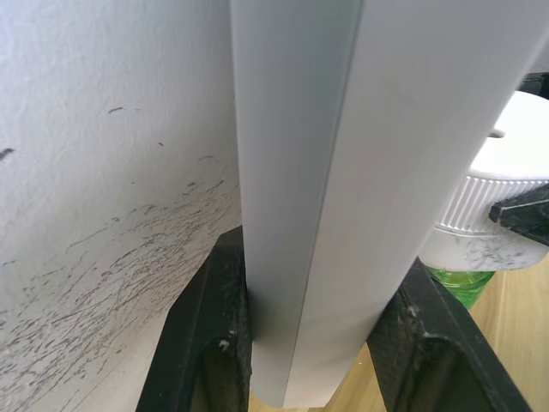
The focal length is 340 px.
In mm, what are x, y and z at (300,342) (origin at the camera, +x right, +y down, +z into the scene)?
(6, 28, 71)

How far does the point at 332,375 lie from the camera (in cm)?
8.2

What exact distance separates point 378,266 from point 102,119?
0.110 m

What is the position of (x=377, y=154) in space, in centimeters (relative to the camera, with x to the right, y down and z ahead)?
(1.6, -0.8, 5.1)

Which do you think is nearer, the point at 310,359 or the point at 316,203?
the point at 316,203

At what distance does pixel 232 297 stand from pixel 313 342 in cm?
2.2

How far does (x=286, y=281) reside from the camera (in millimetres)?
61

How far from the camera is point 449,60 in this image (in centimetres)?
4.3

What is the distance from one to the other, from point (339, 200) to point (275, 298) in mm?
24

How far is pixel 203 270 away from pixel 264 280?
0.53 inches

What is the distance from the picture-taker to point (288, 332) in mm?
69

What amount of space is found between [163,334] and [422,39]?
0.196 ft

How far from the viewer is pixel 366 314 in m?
0.067

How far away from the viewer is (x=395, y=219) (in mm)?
53

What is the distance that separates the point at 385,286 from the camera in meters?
0.061

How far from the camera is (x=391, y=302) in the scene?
0.214ft

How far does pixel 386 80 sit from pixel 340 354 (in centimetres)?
5.8

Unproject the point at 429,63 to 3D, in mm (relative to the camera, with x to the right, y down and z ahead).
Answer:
(20, -19, 43)

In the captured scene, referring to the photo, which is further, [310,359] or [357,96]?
[310,359]

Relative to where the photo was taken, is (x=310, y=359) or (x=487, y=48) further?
(x=310, y=359)

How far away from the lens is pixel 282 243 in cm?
5.6
